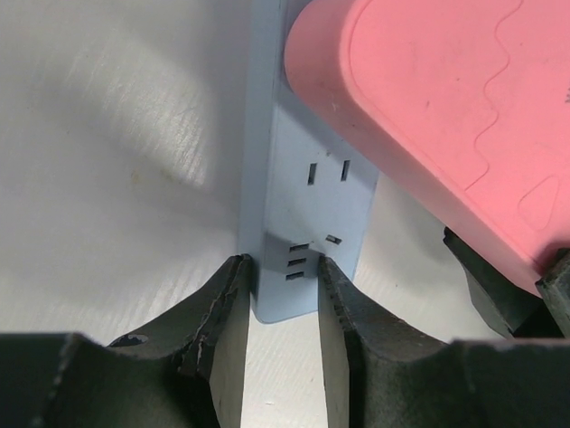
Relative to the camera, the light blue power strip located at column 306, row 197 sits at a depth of 0.127 m.
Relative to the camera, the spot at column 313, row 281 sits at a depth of 0.145 m.
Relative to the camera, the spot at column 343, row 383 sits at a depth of 0.068 m.
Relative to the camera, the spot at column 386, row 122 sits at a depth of 0.086 m.
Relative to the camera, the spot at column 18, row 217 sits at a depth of 0.126 m.
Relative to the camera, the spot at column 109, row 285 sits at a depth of 0.143 m.
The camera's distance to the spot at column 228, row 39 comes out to 0.138 m.
